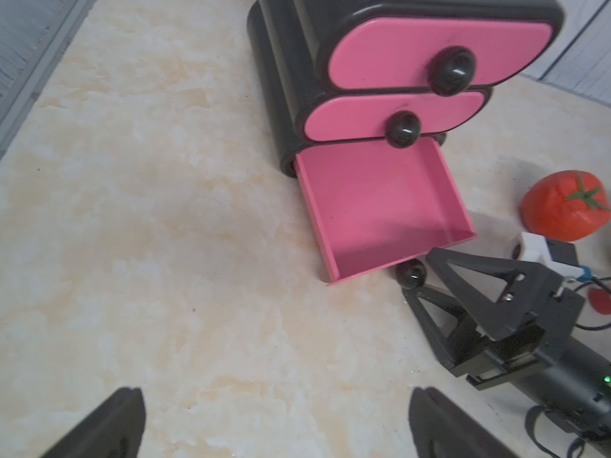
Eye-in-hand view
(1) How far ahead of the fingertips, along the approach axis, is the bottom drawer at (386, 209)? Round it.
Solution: Approximately 23 cm
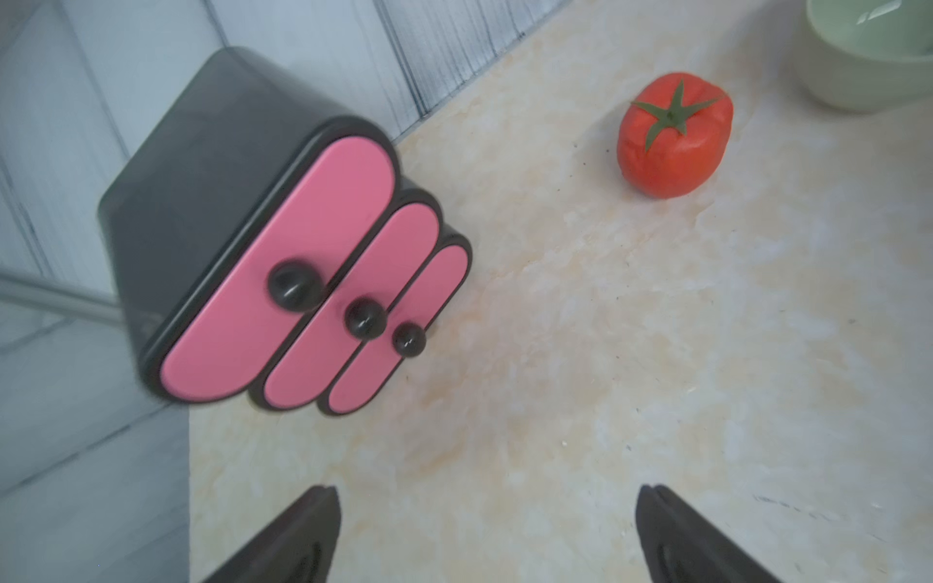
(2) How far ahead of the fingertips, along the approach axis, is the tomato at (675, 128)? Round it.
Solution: Approximately 18 cm
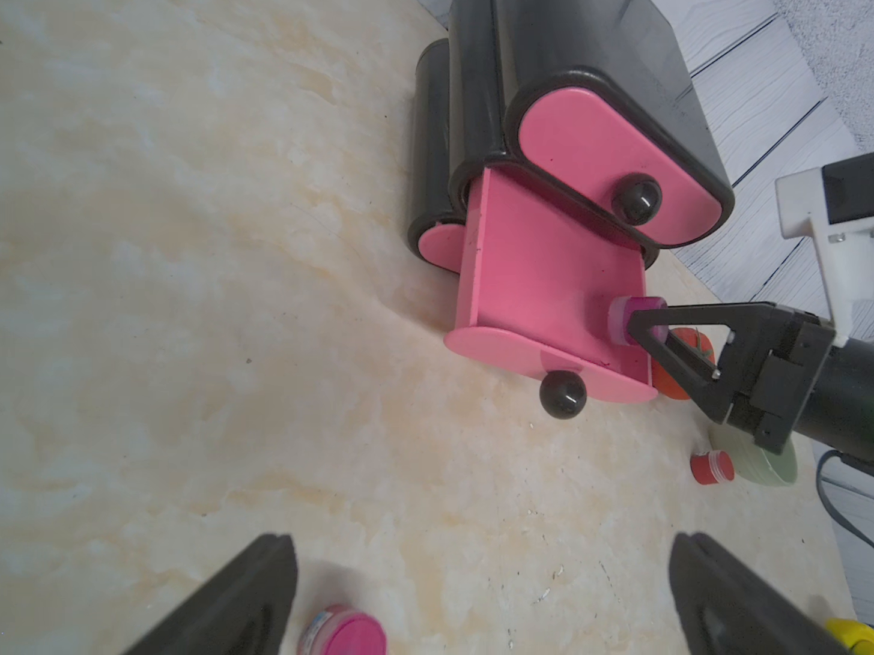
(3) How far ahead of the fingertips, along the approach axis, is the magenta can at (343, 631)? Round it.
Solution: Approximately 4 cm
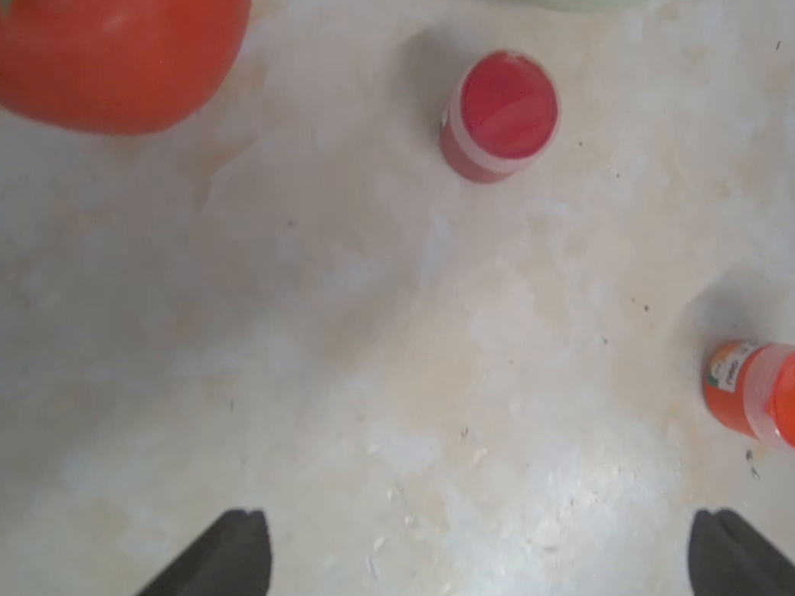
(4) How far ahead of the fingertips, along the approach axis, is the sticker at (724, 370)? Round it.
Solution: Approximately 8 cm
